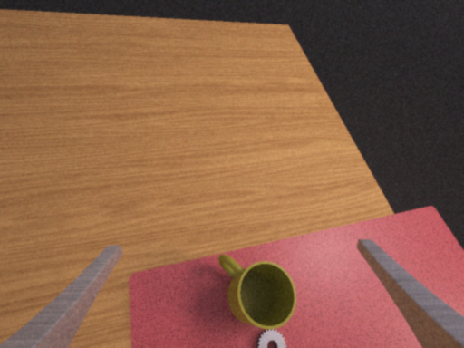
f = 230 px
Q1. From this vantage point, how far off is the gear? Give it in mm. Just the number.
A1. 315

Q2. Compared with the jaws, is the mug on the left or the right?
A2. right

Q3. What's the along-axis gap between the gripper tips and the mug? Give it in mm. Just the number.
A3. 180

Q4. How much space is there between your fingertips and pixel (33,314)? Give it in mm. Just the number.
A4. 355

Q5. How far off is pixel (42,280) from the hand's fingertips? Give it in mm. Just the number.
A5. 356

